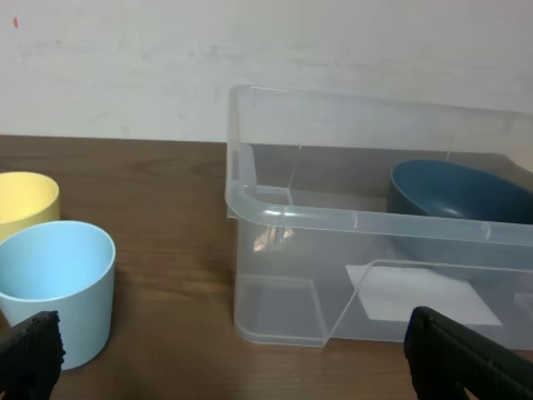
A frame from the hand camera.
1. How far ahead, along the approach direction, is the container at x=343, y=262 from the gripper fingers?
It's 11.1 cm.
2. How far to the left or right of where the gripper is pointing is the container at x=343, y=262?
That's 7.2 cm right.
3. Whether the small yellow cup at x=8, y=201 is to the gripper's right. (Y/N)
N
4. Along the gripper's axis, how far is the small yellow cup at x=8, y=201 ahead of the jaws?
Something like 21.0 cm.
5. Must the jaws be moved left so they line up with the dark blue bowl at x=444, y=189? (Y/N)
N
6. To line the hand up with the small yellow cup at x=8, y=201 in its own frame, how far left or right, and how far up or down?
It's 19.1 cm left and 6.6 cm down in the gripper's frame.
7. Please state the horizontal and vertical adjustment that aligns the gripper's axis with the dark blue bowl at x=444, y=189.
The alignment correction needed for the dark blue bowl at x=444, y=189 in the gripper's frame is 26.1 cm right and 10.5 cm down.
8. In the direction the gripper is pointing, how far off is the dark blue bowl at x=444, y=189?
32.2 cm or so.
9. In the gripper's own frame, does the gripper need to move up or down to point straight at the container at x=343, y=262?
To aim directly at the container at x=343, y=262, the end effector must shift, in its own frame, down.
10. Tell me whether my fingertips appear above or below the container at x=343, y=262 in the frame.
The fingertips appear below the container at x=343, y=262 in the frame.
